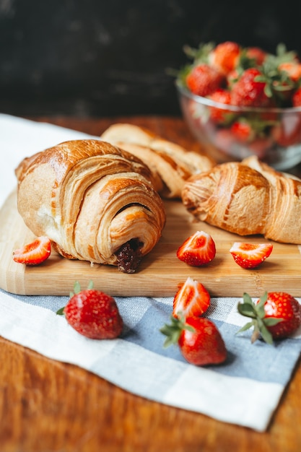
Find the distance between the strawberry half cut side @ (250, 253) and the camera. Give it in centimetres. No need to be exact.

About 53 cm.

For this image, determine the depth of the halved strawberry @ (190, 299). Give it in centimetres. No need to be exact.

50 cm.

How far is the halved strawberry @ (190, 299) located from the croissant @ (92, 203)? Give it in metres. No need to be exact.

~0.09 m

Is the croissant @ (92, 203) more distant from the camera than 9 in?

yes

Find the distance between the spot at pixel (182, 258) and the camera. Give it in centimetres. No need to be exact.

That's 53 cm.

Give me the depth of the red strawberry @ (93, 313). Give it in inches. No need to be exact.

Depth: 19 in.

